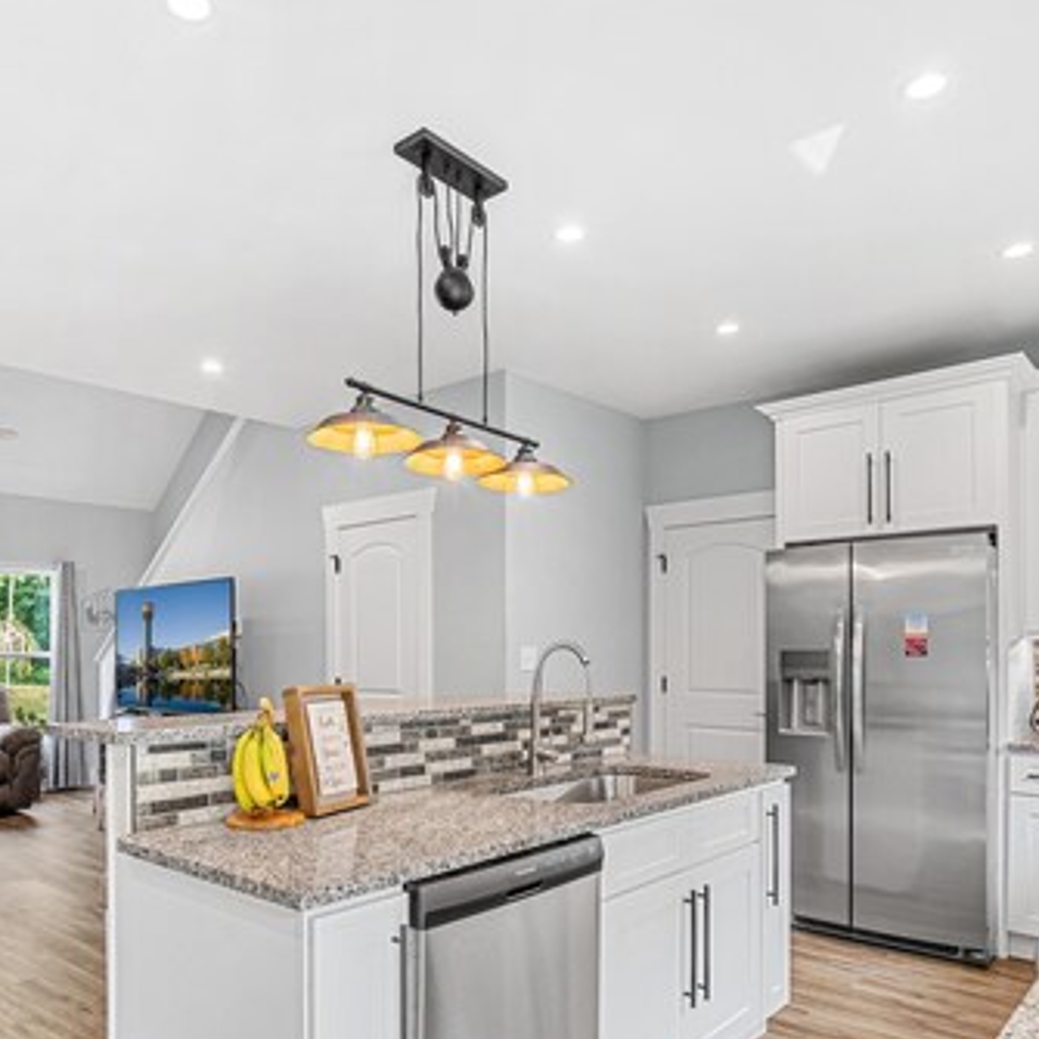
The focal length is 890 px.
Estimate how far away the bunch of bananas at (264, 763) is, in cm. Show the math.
Edge pixels: (261, 699), (276, 811)
True span ≈ 25.7 cm
Span in pixels = √((276 - 261)² + (811 - 699)²) = 113 px
Distance = focal length · true span / span in pixels = 890 · 25.7 / 113 = 202.4 cm
